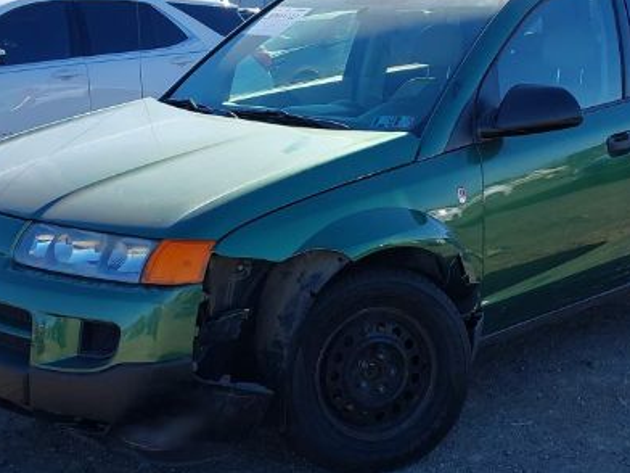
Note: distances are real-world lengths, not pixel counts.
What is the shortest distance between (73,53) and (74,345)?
5.67 meters

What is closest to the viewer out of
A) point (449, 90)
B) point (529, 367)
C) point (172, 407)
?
point (172, 407)

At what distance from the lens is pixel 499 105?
13.8ft

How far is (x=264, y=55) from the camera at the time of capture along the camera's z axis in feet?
16.6

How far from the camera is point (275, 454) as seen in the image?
4226mm

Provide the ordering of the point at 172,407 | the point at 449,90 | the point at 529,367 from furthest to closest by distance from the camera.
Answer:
the point at 529,367, the point at 449,90, the point at 172,407

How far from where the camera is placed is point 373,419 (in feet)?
13.1

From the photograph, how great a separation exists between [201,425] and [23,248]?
85 cm

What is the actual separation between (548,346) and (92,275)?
273 centimetres

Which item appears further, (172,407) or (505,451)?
(505,451)

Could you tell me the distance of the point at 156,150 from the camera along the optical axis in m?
4.16

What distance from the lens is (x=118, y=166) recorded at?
4015 mm

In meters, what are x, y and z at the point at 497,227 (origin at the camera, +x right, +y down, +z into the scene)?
(0.71, -0.03, 4.25)

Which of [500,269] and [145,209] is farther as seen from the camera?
[500,269]

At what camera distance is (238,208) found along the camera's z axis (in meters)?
3.60

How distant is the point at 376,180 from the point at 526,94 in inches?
27.7

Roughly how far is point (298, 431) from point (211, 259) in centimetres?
72

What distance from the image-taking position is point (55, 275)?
362cm

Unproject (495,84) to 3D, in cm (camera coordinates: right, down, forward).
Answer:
(71, -60, 430)

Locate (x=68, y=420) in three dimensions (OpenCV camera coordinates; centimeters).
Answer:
(-81, 60, 359)

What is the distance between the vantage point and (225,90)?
16.4 ft

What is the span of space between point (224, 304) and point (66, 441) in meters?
1.20

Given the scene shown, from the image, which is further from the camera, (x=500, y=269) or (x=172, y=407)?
(x=500, y=269)
